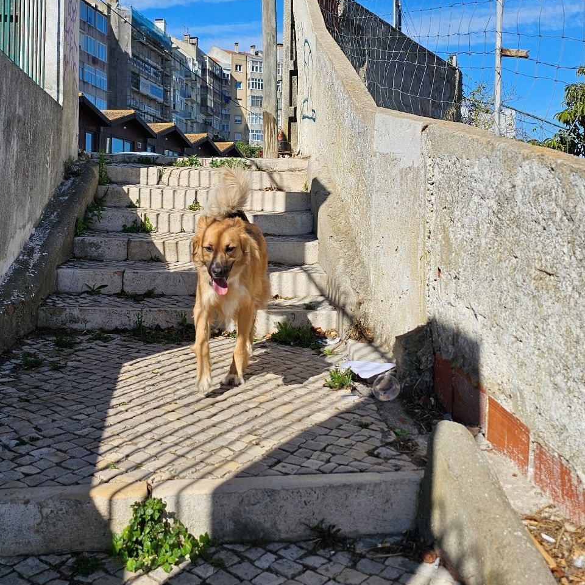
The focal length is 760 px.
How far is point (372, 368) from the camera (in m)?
4.590
